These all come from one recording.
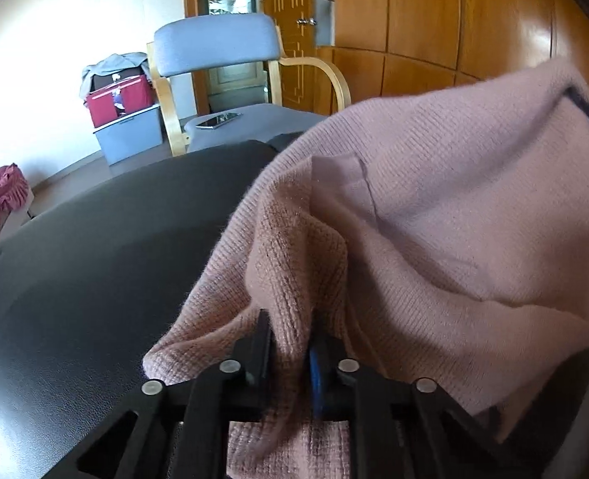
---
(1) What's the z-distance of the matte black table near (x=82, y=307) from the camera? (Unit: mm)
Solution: 159
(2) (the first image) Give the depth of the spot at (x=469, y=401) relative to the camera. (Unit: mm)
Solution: 90
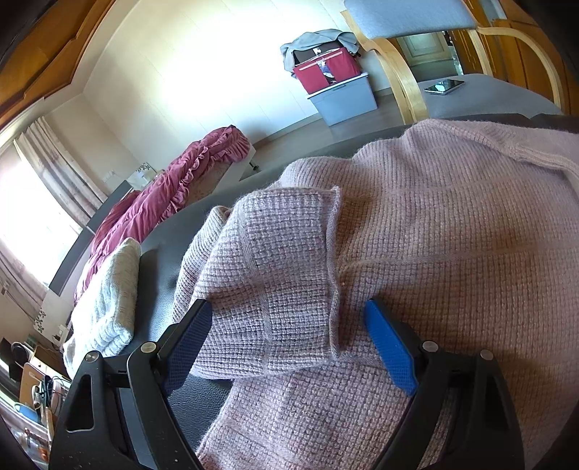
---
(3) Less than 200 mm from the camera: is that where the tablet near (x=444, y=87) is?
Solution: no
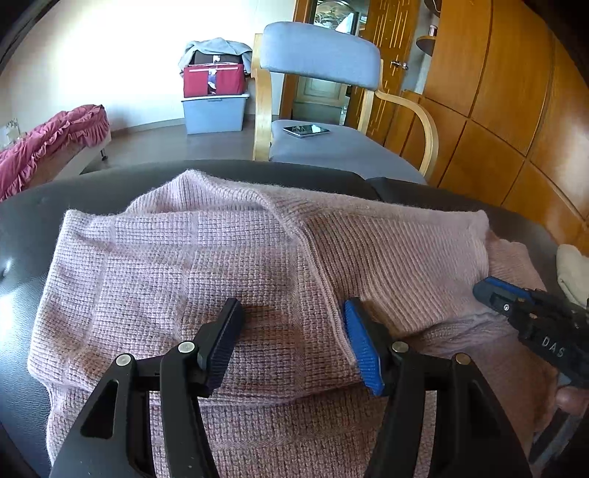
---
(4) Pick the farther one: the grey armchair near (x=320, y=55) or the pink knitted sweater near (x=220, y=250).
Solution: grey armchair
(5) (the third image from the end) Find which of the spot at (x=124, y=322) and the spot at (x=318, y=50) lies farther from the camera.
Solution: spot at (x=318, y=50)
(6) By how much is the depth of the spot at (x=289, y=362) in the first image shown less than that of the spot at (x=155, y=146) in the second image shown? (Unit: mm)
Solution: 2494
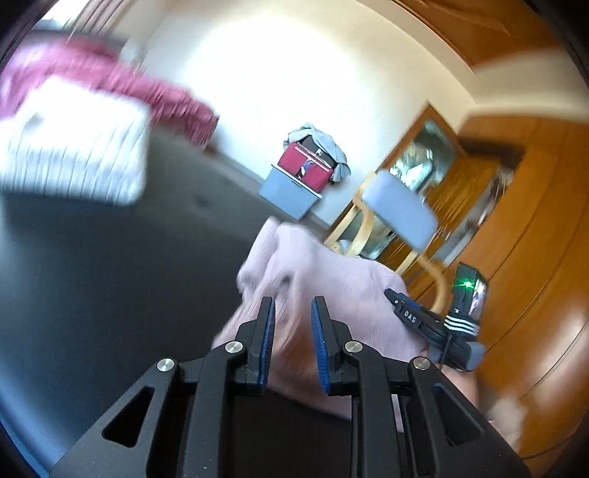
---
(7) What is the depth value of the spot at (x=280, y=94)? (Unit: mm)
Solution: 2010
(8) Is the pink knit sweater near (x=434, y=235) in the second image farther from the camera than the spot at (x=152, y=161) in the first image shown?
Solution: no
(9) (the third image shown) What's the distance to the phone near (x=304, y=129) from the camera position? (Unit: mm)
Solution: 642
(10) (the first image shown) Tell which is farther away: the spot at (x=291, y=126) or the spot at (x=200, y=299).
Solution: spot at (x=291, y=126)
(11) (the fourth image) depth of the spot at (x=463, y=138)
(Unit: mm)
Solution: 1712
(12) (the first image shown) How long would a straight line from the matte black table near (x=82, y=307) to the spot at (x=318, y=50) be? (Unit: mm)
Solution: 1598
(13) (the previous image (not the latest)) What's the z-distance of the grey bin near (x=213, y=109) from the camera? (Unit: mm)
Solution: 1572
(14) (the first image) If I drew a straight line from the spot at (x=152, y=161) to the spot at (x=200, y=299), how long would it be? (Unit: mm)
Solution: 1853
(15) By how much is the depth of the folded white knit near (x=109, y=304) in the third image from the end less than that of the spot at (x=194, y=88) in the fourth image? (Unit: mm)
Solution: 1723
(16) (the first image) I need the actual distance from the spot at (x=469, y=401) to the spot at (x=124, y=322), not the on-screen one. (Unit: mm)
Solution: 229
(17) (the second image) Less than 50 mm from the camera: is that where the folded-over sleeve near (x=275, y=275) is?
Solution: no
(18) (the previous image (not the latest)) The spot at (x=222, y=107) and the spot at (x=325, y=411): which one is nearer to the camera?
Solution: spot at (x=325, y=411)
